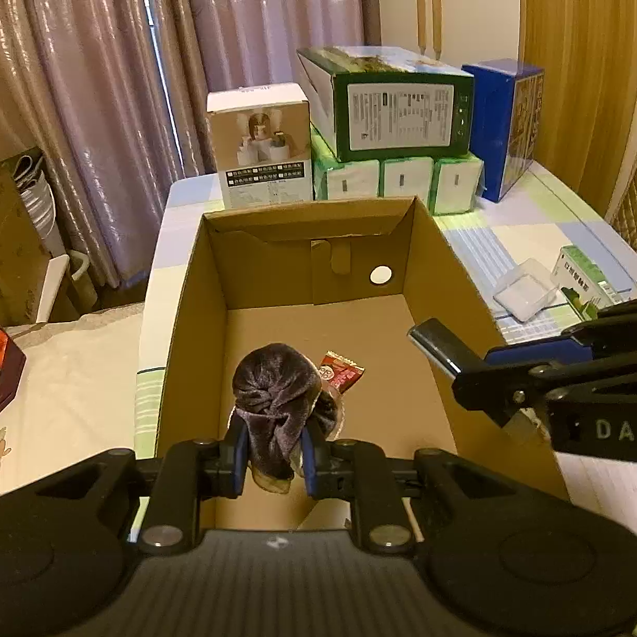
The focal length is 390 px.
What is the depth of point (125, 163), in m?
1.426
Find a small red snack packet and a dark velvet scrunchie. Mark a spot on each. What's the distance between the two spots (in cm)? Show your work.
Small red snack packet: pixel (342, 371), depth ≈ 36.5 cm
Dark velvet scrunchie: pixel (276, 396), depth ≈ 14.5 cm
Gap across the image ≈ 6.4 cm
Depth gap = 36.5 - 14.5 = 22.0 cm
Distance = sqrt(gap across the image^2 + depth gap^2) = sqrt(6.4^2 + 22.0^2) = 22.9 cm
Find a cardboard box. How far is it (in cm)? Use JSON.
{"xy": [438, 292], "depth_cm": 32.6}
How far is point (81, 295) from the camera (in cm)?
144.8
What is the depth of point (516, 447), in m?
0.205
